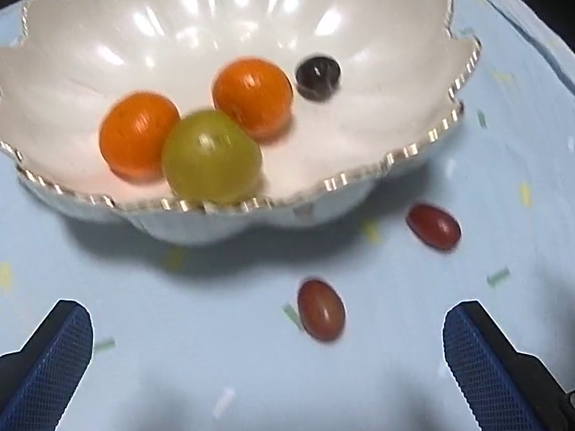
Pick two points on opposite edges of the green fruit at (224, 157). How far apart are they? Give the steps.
Real span: about 4.6 cm
Edge pixels: (163, 151), (261, 161)
Span in pixels = sqrt((261 - 163)^2 + (161 - 151)^2) = 99 px
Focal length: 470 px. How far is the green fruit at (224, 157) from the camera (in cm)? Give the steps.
Depth = focal length * real span / span in pixels = 470 * 4.6 / 99 = 21.8 cm
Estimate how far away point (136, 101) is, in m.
0.238
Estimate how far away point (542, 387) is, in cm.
7.0
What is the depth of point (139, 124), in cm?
23.1
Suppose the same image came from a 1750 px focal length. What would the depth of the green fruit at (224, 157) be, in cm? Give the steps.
Depth = focal length * real span / span in pixels = 1750 * 4.6 / 99 = 81.3 cm
